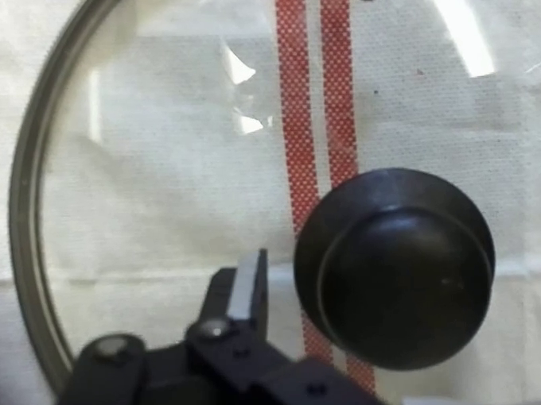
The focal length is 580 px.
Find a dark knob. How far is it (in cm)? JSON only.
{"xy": [395, 259], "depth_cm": 14.7}
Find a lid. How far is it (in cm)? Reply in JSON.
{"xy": [293, 54], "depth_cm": 19.2}
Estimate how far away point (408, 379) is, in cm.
21.3
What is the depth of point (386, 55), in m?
0.192
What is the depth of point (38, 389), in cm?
21.7
